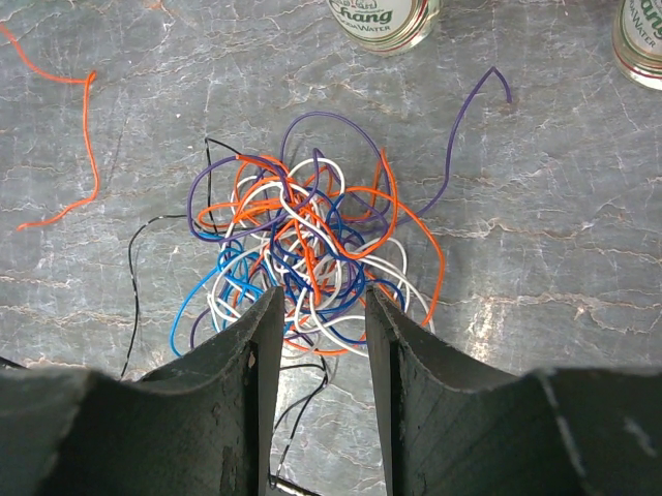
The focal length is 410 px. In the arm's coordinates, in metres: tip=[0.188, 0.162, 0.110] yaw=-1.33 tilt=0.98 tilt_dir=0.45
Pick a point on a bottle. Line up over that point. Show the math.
Bottle: pixel (387, 26)
Where the gripper would land: (373, 288)
Gap right in the image ≈ 0.018 m
Gap up in the image ≈ 0.135 m
Image right, in the arm's axes = (cos(yaw), sin(yaw)) = (cos(-1.33), sin(-1.33)) = (0.238, -0.971)
Image up, in the arm's axes = (-sin(yaw), cos(yaw)) = (0.971, 0.238)
Move = gap right × image right + gap up × image up = 0.018 × (0.238, -0.971) + 0.135 × (0.971, 0.238) = (0.135, 0.015) m
Goal = tip + move = (0.188, 0.162) + (0.135, 0.015) = (0.323, 0.177) m
Distance to move = √(0.135² + 0.015²) = 0.136 m
Lined up already (within 0.02 m)? 0.136 ≥ 0.02, so no
